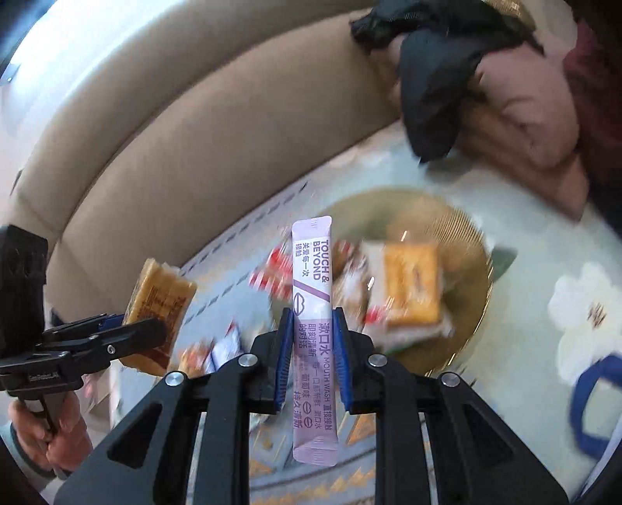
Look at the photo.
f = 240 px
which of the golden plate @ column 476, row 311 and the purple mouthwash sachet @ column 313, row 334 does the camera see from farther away the golden plate
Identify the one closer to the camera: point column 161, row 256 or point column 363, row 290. point column 363, row 290
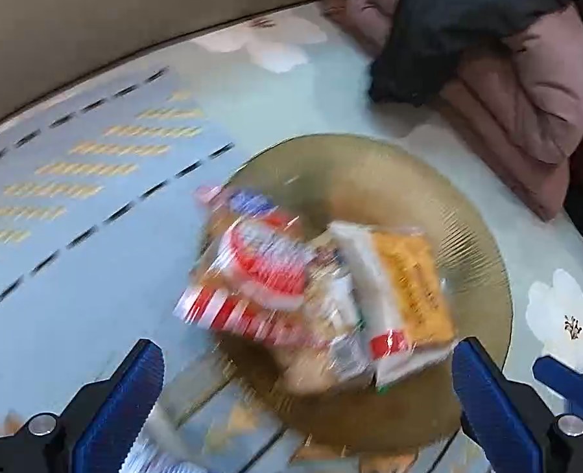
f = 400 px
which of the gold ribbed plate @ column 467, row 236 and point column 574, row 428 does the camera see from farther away the gold ribbed plate @ column 467, row 236
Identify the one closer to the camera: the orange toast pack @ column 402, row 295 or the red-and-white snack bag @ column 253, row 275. the red-and-white snack bag
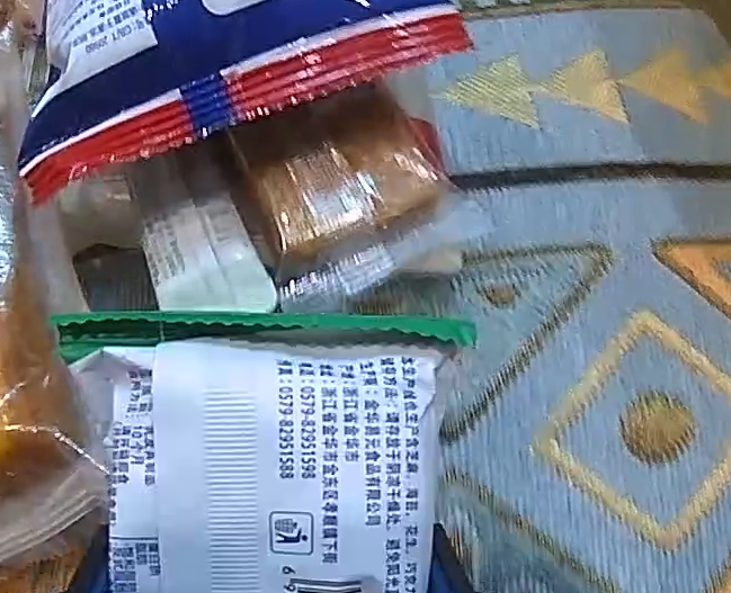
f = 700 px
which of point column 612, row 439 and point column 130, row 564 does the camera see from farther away point column 612, row 439
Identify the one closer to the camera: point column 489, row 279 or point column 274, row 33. point column 274, row 33
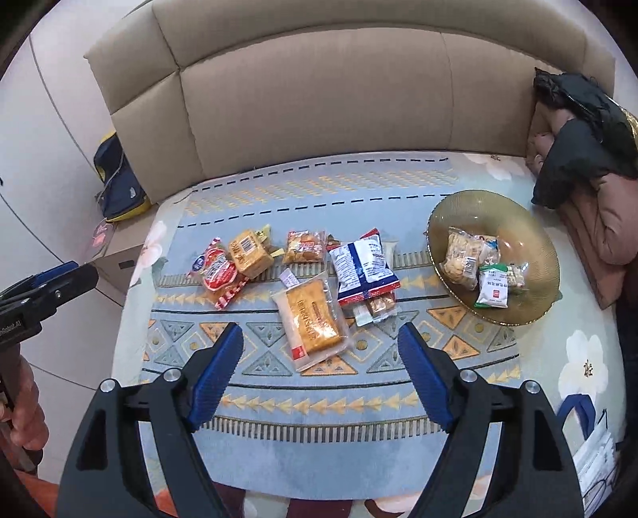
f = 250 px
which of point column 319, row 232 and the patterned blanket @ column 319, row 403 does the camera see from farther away point column 319, row 232
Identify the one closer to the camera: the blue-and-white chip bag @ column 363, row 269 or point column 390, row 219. the blue-and-white chip bag @ column 363, row 269
